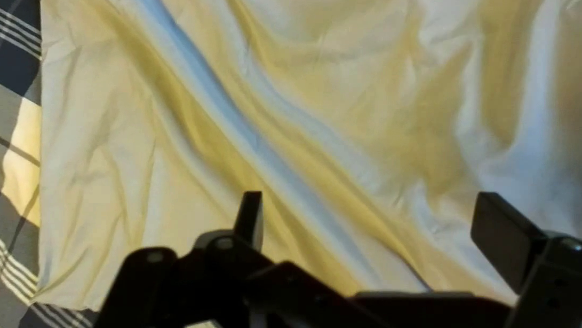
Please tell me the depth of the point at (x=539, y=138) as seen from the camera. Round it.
The point at (x=539, y=138) has a depth from the camera of 32cm.
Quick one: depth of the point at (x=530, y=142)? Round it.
The distance between the camera and the point at (x=530, y=142) comes out to 32cm.
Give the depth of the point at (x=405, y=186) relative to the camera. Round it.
Looking through the camera, the point at (x=405, y=186) is about 35cm away.
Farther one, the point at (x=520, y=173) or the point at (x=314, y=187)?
In this photo, of the point at (x=520, y=173) and the point at (x=314, y=187), the more distant one is the point at (x=314, y=187).
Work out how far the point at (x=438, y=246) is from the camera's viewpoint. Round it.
Relative to the camera, the point at (x=438, y=246) sits at a depth of 33cm.
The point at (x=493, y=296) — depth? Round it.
Measured from the camera, the point at (x=493, y=296) is 31cm away.
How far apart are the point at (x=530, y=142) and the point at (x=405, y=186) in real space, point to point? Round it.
The straight-line distance between the point at (x=530, y=142) and the point at (x=405, y=186) is 11cm.
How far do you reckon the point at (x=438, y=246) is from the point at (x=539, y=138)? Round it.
The point at (x=539, y=138) lies at a distance from the point at (x=438, y=246) of about 12cm.
